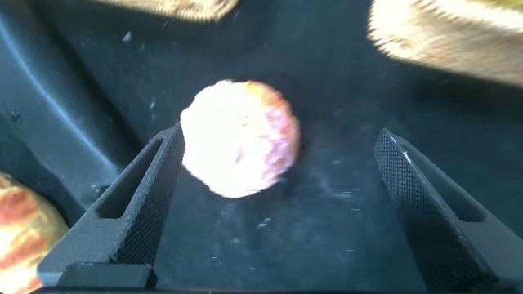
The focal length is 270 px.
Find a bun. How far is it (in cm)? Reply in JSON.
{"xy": [239, 138], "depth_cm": 14.3}
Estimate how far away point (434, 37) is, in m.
0.142
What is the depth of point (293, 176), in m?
0.195
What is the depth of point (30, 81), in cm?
17.7
